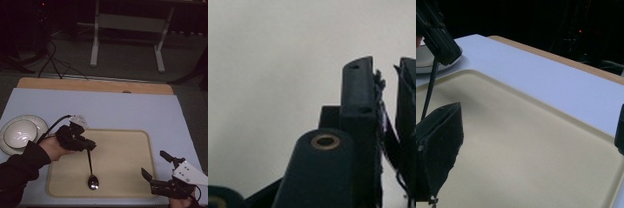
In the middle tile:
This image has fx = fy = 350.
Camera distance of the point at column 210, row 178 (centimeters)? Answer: 20.0
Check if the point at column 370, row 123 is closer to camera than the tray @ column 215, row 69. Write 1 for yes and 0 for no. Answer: 1
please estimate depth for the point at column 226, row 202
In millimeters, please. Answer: 62
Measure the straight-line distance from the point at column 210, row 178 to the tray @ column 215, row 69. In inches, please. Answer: 2.6
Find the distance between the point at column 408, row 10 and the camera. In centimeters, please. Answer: 25.5
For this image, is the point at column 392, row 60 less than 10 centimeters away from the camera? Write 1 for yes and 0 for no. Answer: 0
